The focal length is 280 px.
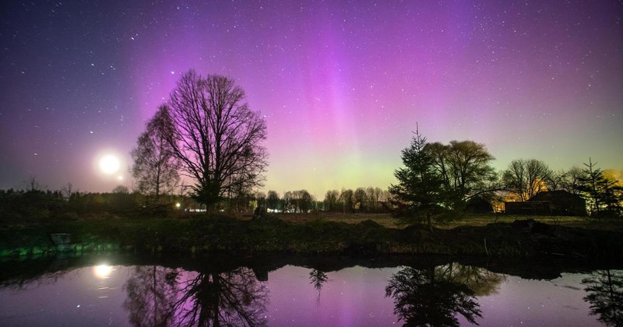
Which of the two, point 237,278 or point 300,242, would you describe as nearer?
point 237,278

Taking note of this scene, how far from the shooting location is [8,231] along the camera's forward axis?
18000mm

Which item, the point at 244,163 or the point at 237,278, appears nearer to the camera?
the point at 237,278

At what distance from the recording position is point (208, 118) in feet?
99.2

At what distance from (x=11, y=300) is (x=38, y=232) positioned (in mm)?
12318

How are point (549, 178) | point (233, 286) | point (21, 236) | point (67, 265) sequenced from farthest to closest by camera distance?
point (549, 178), point (21, 236), point (67, 265), point (233, 286)

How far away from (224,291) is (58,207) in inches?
1120

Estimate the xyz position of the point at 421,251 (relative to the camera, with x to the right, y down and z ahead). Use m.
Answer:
(7.60, 6.04, 19.33)

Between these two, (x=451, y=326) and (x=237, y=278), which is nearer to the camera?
(x=451, y=326)

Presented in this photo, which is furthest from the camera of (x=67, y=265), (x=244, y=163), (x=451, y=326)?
(x=244, y=163)

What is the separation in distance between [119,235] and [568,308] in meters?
26.1

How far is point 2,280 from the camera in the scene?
39.7ft

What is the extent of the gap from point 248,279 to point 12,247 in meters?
15.8

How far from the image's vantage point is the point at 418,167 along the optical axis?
21266 millimetres

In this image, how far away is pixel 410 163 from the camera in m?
21.6

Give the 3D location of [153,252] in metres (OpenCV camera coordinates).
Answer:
(-10.95, 6.16, 19.36)

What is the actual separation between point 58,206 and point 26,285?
22.4 meters

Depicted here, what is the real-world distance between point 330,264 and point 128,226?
16956 mm

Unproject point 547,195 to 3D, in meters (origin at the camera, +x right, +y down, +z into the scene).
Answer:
(55.85, 7.45, 66.19)

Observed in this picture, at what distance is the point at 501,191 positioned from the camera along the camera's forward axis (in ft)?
208

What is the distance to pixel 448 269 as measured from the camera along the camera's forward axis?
15102 mm

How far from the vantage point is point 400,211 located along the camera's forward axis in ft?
69.6

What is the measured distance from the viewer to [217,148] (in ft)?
99.0
